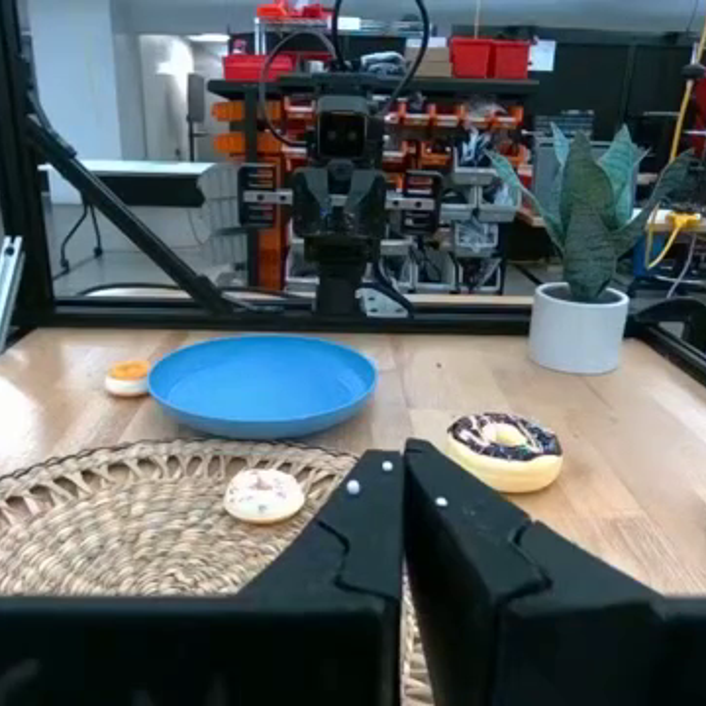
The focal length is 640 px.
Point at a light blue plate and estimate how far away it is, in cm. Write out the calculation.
Pixel: (250, 385)
Edge pixels: (150, 387), (373, 387)
Apparent size = 373 - 150 = 223 px
True size ≈ 18.7 cm
Depth = focal length * true size / apparent size = 640 * 18.7 / 223 = 53.7 cm
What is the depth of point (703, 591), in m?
0.348
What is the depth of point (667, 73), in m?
3.852
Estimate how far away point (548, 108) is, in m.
3.802
